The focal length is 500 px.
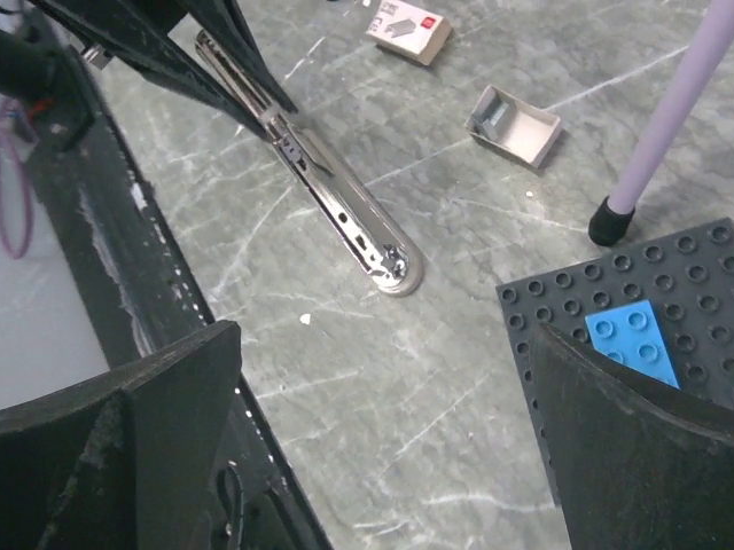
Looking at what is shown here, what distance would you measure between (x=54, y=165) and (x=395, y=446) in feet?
1.561

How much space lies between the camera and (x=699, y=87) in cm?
19.0

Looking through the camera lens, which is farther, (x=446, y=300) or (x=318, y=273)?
(x=318, y=273)

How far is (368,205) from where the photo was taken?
13.99 inches

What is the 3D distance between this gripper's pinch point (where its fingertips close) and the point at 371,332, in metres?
0.197

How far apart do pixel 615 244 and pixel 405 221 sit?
13.5cm

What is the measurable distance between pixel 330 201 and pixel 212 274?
0.142m

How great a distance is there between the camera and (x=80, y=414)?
82 millimetres

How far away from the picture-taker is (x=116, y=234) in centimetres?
48.8

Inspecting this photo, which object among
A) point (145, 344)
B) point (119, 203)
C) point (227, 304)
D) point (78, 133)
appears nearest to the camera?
point (227, 304)

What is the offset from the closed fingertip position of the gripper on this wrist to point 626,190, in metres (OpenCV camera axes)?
(0.125, -0.060, 0.090)

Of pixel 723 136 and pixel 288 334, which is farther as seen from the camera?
pixel 288 334

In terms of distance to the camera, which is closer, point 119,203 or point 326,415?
point 326,415

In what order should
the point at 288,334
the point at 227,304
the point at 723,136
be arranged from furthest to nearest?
the point at 227,304 > the point at 288,334 > the point at 723,136

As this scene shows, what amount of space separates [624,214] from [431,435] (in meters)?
0.176

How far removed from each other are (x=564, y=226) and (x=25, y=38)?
2.079 ft

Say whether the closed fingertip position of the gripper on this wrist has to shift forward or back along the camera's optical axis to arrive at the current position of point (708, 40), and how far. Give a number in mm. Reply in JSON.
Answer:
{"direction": "forward", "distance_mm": 27}

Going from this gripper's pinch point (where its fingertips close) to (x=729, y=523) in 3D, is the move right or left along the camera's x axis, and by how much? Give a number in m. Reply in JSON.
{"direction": "right", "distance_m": 0.039}

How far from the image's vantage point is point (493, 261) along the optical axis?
1.011 feet

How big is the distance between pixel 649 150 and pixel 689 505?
0.652 feet

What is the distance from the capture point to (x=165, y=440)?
10.6cm

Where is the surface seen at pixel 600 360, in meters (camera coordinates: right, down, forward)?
(0.052, 0.019, 0.106)

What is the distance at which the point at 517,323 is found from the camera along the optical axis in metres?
0.289

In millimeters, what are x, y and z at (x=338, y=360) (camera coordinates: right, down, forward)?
(-19, 61, 356)

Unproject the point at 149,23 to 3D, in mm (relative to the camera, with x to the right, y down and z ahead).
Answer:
(-88, -102, 205)

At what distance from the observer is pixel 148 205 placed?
473 millimetres

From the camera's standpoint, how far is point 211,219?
1.419ft
